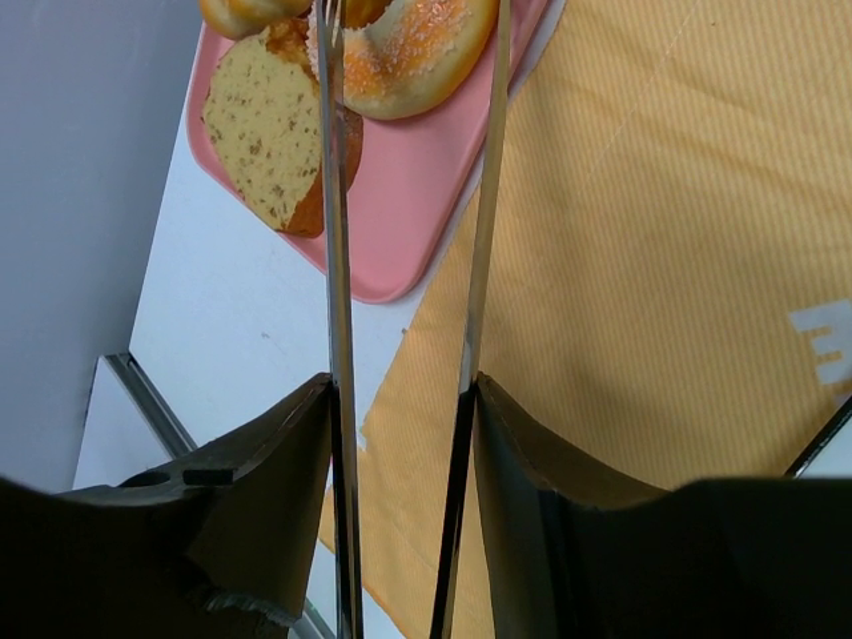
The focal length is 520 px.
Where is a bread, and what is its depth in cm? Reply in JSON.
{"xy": [261, 105], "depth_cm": 28.1}
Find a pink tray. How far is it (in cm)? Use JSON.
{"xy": [418, 159], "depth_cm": 25.1}
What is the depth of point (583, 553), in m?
0.051
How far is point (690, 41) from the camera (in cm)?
17.6
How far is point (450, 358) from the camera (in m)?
0.253
